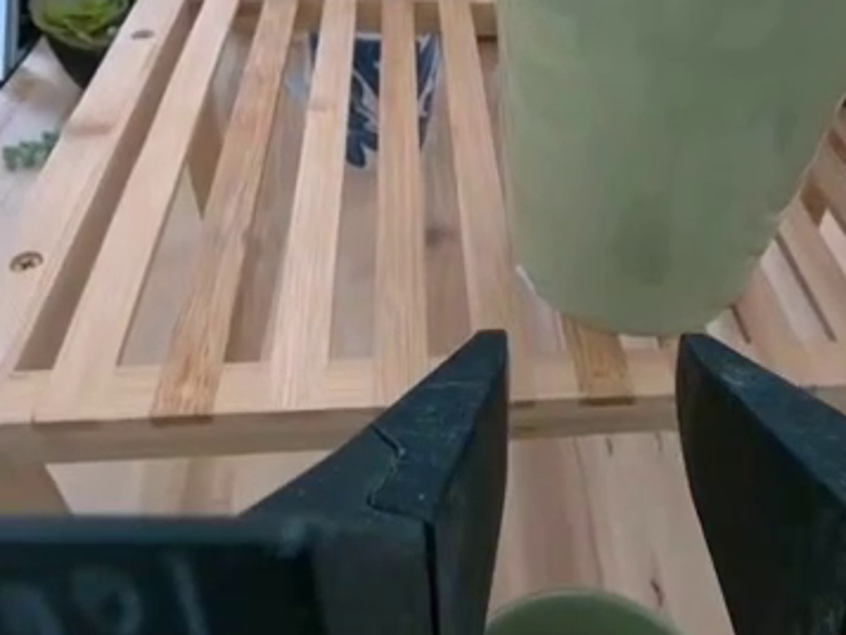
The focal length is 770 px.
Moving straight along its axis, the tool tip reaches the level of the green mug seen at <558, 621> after 0.099 metres.
